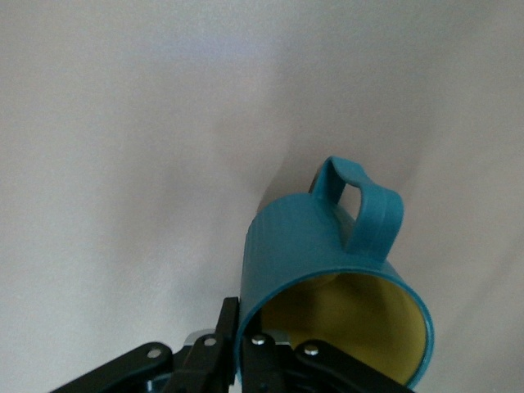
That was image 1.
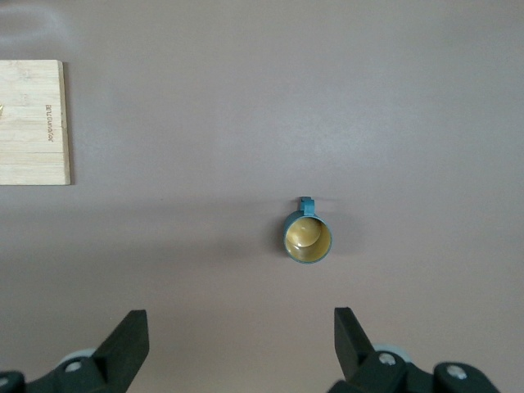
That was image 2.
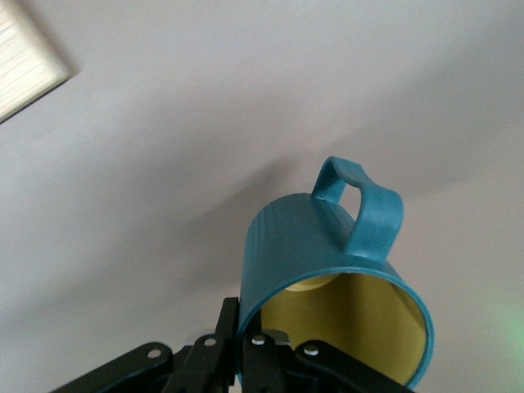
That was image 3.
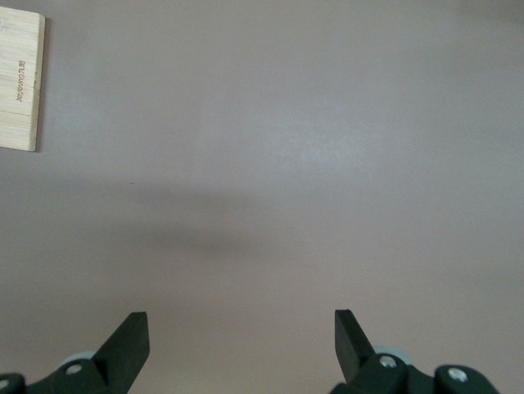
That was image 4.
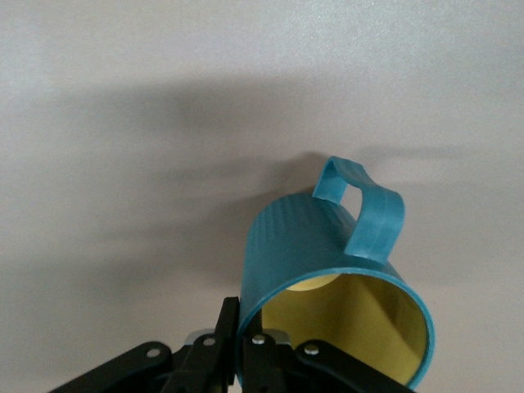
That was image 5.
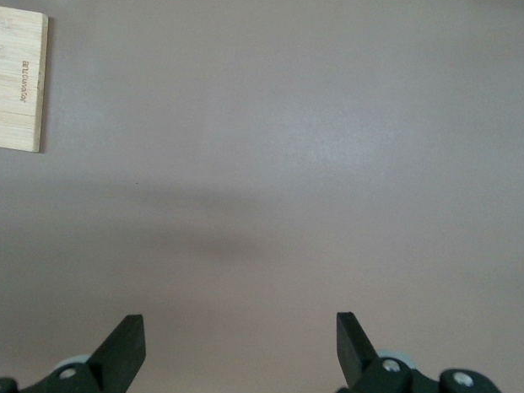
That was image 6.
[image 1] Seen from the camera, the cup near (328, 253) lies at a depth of 12 cm.
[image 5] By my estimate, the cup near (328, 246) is 13 cm from the camera.
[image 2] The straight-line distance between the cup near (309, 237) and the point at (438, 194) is 26 cm.
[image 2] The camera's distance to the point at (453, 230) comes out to 62 cm.
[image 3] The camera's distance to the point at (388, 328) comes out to 16 cm.
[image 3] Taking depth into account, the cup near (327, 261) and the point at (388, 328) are 7 cm apart.
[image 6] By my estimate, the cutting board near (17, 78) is 57 cm from the camera.
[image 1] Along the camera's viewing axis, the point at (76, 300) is 24 cm out.
